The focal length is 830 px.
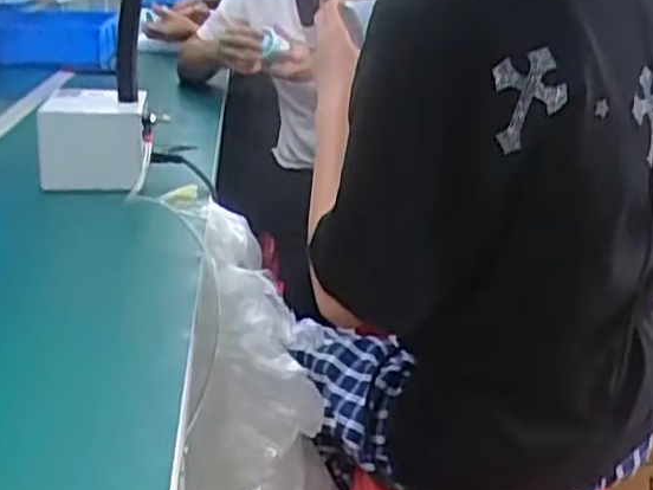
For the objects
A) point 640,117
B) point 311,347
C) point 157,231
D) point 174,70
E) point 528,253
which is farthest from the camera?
point 174,70

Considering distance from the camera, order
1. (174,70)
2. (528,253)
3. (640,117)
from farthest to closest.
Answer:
(174,70), (528,253), (640,117)

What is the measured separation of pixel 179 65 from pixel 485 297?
4.161 feet

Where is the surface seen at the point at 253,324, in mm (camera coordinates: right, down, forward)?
(-78, 85, 888)

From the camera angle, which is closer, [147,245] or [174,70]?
[147,245]

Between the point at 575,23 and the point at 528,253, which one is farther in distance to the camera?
the point at 528,253

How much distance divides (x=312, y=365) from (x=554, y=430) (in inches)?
13.99

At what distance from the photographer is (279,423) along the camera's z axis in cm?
88.9

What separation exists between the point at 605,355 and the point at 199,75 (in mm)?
1368

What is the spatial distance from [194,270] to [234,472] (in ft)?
0.709

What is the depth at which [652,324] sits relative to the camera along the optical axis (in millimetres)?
854

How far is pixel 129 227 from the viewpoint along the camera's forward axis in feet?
2.949

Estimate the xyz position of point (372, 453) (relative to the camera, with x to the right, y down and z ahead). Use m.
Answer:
(0.052, 0.237, 0.945)

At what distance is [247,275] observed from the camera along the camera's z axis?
937mm

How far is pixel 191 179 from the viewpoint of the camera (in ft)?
3.622

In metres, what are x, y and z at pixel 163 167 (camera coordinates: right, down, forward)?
(-0.218, -0.104, 1.115)

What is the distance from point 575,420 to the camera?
798 mm

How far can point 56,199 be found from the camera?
1001 millimetres

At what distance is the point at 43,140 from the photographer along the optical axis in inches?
40.61

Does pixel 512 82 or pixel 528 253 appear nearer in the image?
pixel 512 82

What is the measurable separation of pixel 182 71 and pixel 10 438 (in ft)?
4.199

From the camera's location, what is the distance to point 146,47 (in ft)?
6.678

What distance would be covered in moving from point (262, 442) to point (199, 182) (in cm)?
35.5
